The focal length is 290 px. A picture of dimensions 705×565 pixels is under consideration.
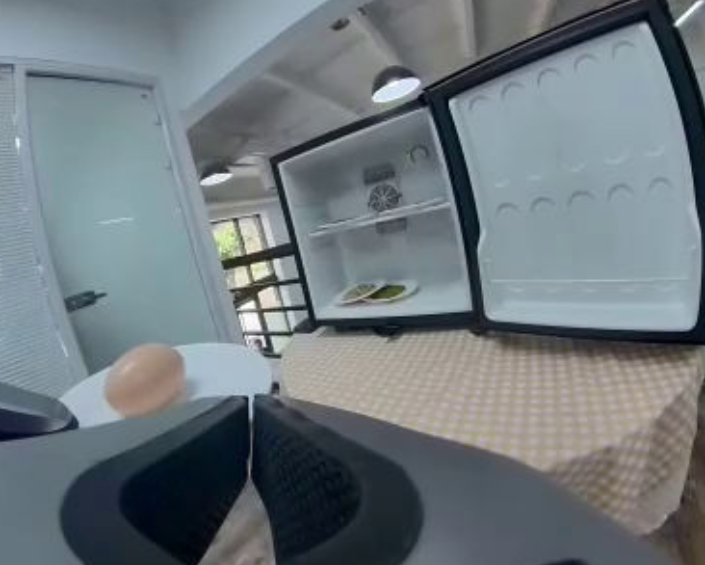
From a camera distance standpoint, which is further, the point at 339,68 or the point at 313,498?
the point at 339,68

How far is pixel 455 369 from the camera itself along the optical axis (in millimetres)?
526

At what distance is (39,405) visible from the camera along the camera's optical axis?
0.09 meters

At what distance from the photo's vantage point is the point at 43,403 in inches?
3.69

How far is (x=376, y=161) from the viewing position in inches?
31.53

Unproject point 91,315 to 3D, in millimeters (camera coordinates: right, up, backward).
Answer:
(-1271, -197, -1069)

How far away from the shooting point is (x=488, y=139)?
46.3 cm

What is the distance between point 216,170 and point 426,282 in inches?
165.56

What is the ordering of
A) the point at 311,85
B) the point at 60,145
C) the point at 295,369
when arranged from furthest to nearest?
the point at 311,85
the point at 60,145
the point at 295,369

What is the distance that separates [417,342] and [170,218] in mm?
1638

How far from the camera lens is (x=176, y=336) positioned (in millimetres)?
1541

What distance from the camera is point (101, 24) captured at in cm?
100.8

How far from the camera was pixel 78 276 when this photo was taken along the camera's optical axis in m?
1.01

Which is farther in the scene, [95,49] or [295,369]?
[95,49]

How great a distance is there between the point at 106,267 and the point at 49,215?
16.26 inches

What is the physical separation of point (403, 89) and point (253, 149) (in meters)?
2.81

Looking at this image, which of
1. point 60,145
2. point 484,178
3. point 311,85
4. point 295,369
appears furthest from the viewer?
point 311,85

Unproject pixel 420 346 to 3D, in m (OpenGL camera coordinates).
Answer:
(0.146, -0.133, -0.641)

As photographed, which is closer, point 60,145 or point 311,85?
point 60,145

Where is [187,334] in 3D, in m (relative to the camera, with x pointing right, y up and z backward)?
(-1.006, -0.350, -1.619)

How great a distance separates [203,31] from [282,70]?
82.32 inches

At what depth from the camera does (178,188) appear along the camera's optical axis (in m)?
1.61

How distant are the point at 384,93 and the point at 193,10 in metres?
1.85
